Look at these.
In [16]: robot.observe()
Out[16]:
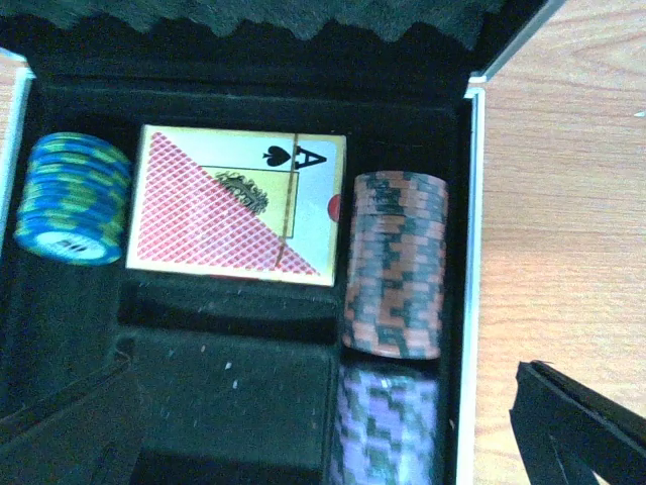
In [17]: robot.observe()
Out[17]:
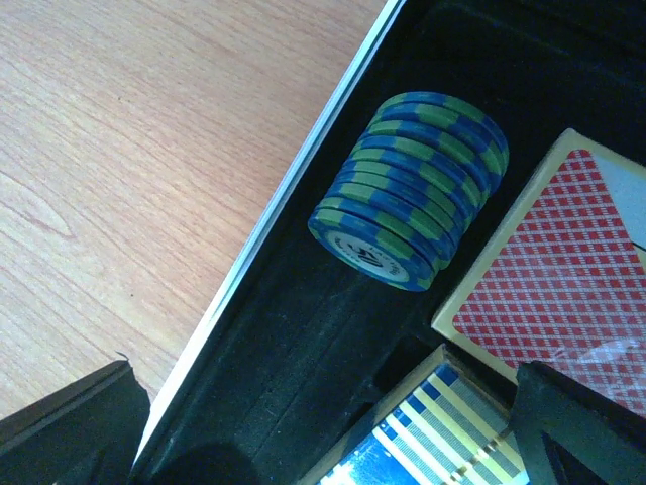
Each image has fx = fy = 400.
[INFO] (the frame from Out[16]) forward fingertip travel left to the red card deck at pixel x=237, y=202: 3 inches
